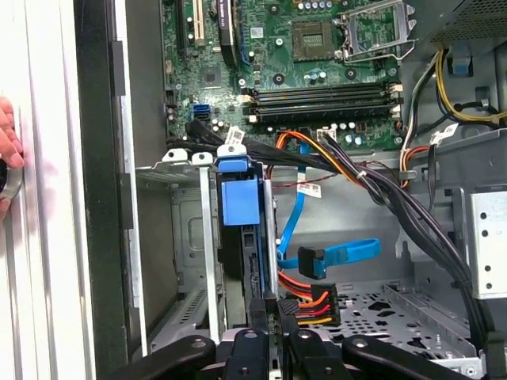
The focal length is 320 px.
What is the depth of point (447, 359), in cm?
19.2
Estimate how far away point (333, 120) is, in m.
0.32
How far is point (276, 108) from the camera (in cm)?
31.9
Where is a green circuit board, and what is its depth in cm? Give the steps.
Pixel: (200, 78)
Edges: (165, 75), (398, 75)
Size in the image = 398 - 165 = 233 px
Physical size ~ 24.4 cm
Depth = focal length * physical size / size in the image = 320 * 24.4 / 233 = 33.5 cm
